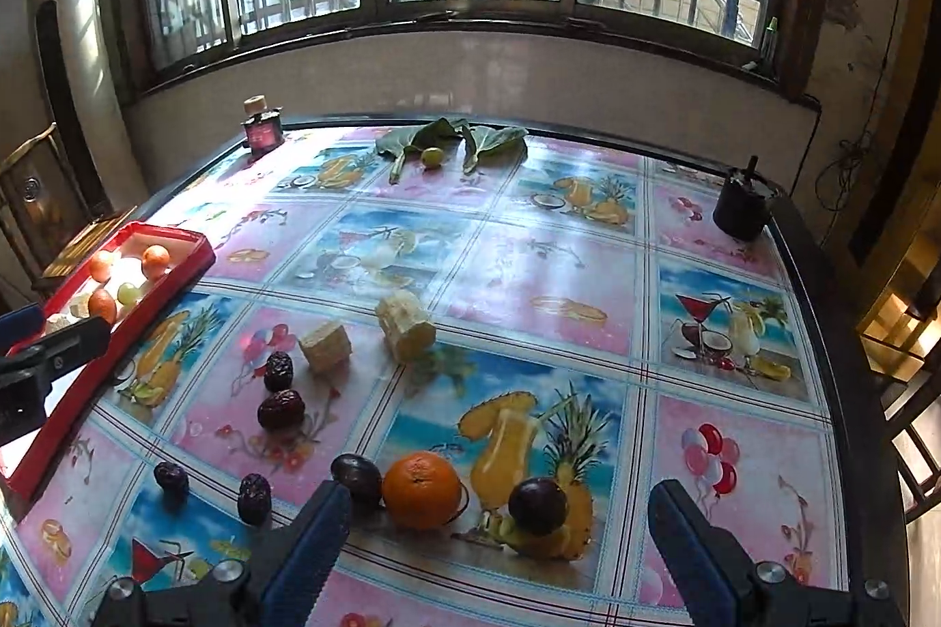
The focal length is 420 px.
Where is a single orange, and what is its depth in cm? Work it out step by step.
Location: (423, 490)
Opposite edges: (401, 458), (443, 527)
Size in pixels = √((443 - 401)² + (527 - 458)²) = 81 px
True size ≈ 3.7 cm
Depth = focal length · true size / size in pixels = 420 · 3.7 / 81 = 19.2 cm
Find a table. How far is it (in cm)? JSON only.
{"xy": [544, 280], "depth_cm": 30.8}
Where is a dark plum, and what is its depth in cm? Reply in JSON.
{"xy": [537, 505], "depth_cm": 18.1}
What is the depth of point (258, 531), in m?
0.185
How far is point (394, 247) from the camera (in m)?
0.332
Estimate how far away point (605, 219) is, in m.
0.368
